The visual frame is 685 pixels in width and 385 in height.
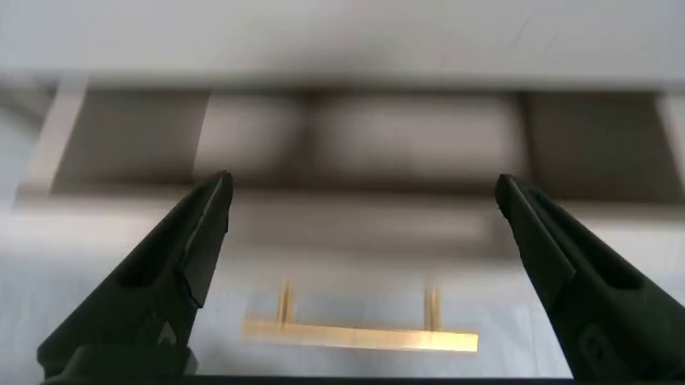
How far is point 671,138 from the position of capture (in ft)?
0.571

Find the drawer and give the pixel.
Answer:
(354, 241)

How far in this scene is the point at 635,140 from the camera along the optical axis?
19.9 cm
